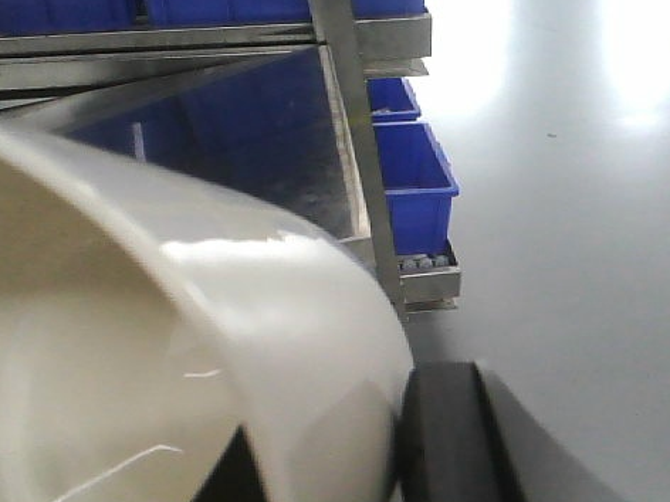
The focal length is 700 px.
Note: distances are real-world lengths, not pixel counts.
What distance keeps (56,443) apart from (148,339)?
0.030m

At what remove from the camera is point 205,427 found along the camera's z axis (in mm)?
154

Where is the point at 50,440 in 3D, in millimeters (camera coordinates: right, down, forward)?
(-61, 41, 157)

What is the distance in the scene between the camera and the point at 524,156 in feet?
6.767

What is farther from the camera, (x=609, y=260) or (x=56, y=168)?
(x=609, y=260)

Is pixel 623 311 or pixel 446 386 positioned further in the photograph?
pixel 623 311

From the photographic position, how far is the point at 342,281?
11.4cm

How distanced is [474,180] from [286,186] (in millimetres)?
1426

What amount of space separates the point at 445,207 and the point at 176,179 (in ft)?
4.242

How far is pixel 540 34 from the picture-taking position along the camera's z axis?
278.8 centimetres

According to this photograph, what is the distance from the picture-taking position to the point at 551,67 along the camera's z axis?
8.265ft

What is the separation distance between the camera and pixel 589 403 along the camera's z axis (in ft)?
4.315

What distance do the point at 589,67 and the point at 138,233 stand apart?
2.656 meters

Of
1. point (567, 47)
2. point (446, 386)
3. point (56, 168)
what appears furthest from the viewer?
point (567, 47)

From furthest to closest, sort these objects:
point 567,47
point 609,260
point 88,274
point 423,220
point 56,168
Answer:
point 567,47
point 609,260
point 423,220
point 88,274
point 56,168

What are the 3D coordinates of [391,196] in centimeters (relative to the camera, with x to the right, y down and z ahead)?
(10.8, -10.7, 134.8)

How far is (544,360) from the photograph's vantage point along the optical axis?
1.417 m

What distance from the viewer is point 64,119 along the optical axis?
95.9 cm

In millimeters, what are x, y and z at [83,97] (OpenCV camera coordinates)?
(-359, -221, 1016)

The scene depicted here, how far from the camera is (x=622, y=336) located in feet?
4.693

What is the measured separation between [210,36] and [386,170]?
0.719m

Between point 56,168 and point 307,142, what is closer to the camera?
point 56,168

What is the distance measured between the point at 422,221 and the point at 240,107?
0.593 m
